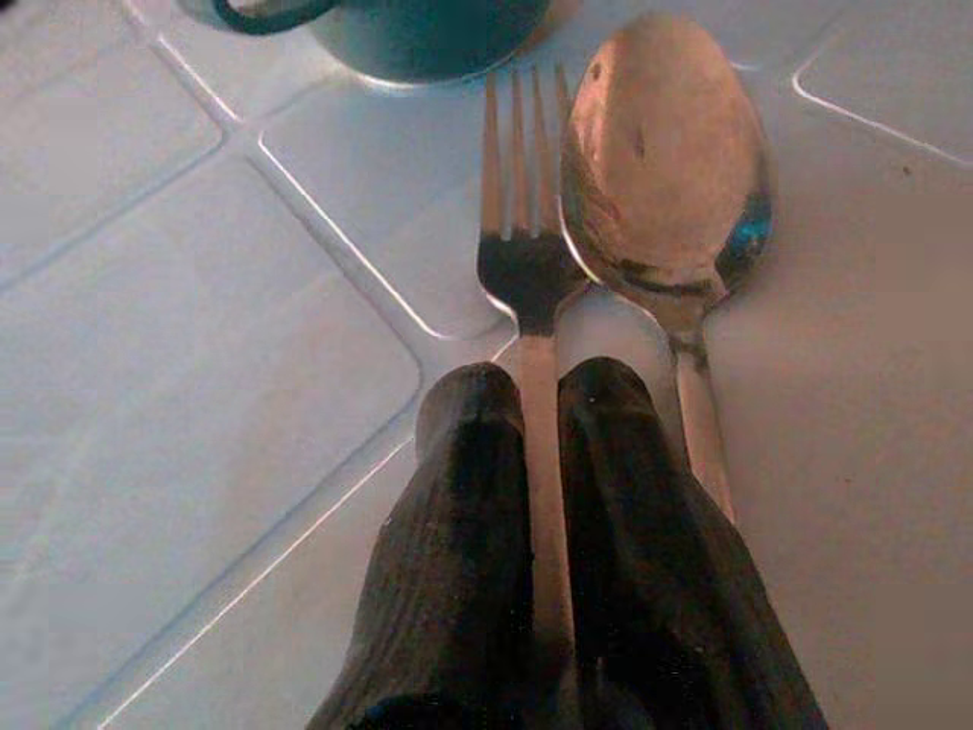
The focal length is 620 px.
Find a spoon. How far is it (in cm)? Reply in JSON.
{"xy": [663, 163], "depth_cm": 11.4}
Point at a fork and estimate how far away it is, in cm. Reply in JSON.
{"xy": [528, 272], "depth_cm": 11.9}
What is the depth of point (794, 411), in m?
0.105
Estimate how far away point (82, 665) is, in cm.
9.9
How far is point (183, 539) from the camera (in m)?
0.108
